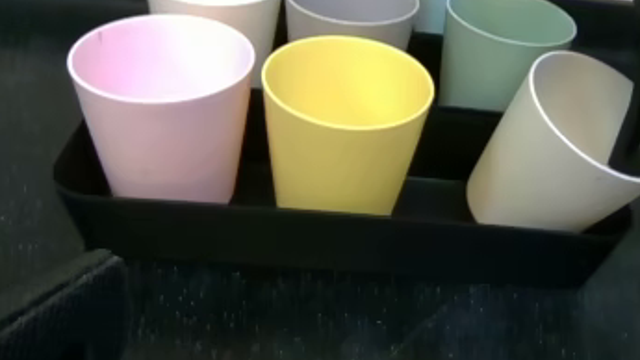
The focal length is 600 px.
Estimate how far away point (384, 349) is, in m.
0.257
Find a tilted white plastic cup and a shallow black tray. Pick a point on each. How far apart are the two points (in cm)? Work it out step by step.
Tilted white plastic cup: at (555, 151), depth: about 25.5 cm
Shallow black tray: at (340, 240), depth: about 26.9 cm
Offset in the image plane: about 10.1 cm
Depth offset = 26.9 - 25.5 = 1.4 cm
Total distance = sqrt(offset in the image plane^2 + depth offset^2) = sqrt(10.1^2 + 1.4^2) = 10.2 cm
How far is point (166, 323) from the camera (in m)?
0.252
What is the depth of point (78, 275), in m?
0.094
